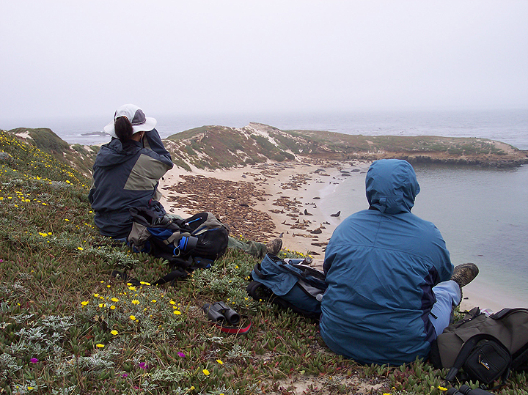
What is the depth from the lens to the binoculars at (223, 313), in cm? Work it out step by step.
Edges: (203, 309), (239, 315)
True size across the line of sight ≈ 35.5 cm
Size in the image = √((239 - 203)² + (315 - 309)²) = 36 px
Focal length ≈ 350 px
Depth = focal length · true size / size in the image = 350 · 35.5 / 36 = 345.1 cm
